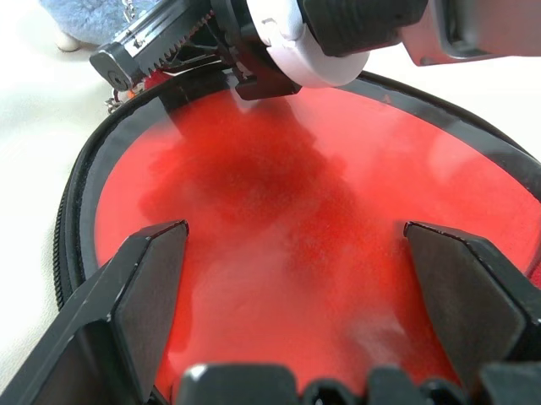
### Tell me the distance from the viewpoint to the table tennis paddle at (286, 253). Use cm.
10.7 cm

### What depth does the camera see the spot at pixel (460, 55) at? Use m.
0.082 m

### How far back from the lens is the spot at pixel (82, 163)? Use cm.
11.8 cm

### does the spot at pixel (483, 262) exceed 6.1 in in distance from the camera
No

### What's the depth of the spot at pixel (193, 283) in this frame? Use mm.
98 mm

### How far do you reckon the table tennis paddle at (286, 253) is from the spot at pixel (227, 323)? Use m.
0.029 m

